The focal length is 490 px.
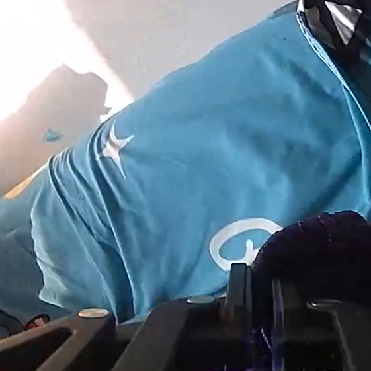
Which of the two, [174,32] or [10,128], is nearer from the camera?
[174,32]

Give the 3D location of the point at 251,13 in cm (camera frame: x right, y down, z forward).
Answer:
(4.9, -13.3, 36.3)

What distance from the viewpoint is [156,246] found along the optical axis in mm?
398

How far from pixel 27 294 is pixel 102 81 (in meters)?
0.254

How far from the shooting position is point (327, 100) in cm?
28.3

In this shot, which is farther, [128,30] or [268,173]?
[128,30]

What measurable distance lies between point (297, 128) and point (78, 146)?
0.215 metres

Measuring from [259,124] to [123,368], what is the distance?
25.4 centimetres

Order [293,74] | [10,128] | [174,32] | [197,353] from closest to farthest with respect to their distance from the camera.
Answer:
[197,353] < [293,74] < [174,32] < [10,128]

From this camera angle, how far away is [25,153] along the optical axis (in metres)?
0.556

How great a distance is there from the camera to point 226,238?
0.361 meters

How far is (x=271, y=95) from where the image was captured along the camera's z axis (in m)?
0.302

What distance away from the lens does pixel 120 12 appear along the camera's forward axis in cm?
40.8

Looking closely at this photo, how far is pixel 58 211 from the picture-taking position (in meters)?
0.446

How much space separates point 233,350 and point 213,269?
29.1cm

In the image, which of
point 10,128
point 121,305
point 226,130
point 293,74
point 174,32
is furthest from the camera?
point 10,128

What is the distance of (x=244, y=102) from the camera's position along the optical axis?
0.314 m

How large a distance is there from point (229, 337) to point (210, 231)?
27.7 centimetres

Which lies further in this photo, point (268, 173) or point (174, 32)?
point (174, 32)

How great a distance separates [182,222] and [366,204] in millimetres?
144

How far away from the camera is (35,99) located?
504 millimetres

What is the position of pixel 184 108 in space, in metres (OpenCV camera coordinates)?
(-0.001, -0.054, 0.345)

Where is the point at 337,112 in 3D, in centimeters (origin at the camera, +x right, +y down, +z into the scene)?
(9.0, -4.3, 28.2)
